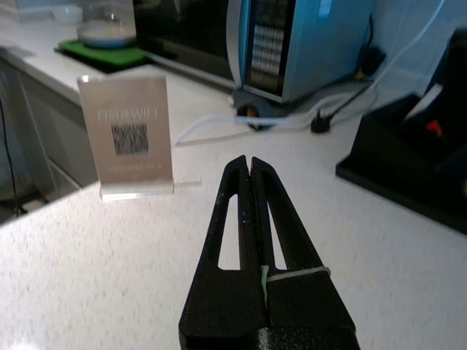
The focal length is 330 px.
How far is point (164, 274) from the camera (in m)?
0.350
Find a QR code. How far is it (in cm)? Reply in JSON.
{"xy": [129, 134], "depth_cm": 41.5}
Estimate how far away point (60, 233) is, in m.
0.390
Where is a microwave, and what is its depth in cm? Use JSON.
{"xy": [274, 48], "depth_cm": 59.5}
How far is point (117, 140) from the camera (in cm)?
41.7
